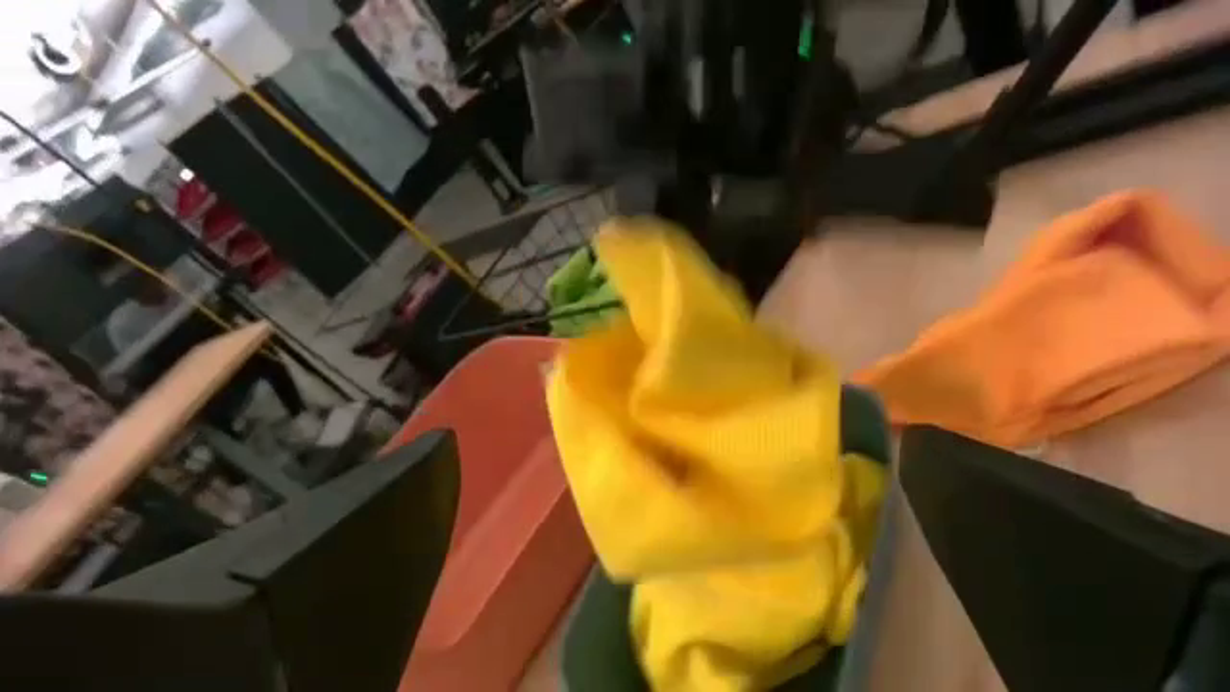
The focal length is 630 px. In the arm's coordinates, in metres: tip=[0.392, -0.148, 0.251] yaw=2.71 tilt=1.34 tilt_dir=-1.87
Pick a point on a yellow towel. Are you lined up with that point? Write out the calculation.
Yellow towel: at (727, 502)
Going straight down, the gripper lands: below the picture
Gap right in the picture: about -0.031 m
Gap up in the picture: about 0.101 m
Picture right, in the arm's axes = (cos(yaw), sin(yaw)) = (cos(2.71), sin(2.71)) = (-0.908, 0.418)
Picture up, in the arm's axes = (-sin(yaw), cos(yaw)) = (-0.418, -0.908)
Move = gap right * picture right + gap up * picture up = -0.031 * (-0.908, 0.418) + 0.101 * (-0.418, -0.908) = (-0.014, -0.105) m
New position = tip + move = (0.392, -0.148) + (-0.014, -0.105) = (0.378, -0.253) m
Length of the move = sqrt((-0.014)^2 + (-0.105)^2) = 0.106 m
Lined up (within 0.02 m)? 0.106 >= 0.02, so no
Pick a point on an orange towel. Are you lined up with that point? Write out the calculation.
Orange towel: at (1100, 325)
Going straight down, the gripper lands: below the picture
Gap right in the picture: about 0.173 m
Gap up in the picture: about 0.218 m
Picture right, in the arm's axes = (cos(yaw), sin(yaw)) = (cos(2.71), sin(2.71)) = (-0.908, 0.418)
Picture up, in the arm's axes = (-sin(yaw), cos(yaw)) = (-0.418, -0.908)
Move = gap right * picture right + gap up * picture up = 0.173 * (-0.908, 0.418) + 0.218 * (-0.418, -0.908) = (-0.248, -0.126) m
New position = tip + move = (0.392, -0.148) + (-0.248, -0.126) = (0.144, -0.274) m
Length of the move = sqrt((-0.248)^2 + (-0.126)^2) = 0.278 m
Lined up (within 0.02 m)? 0.278 >= 0.02, so no
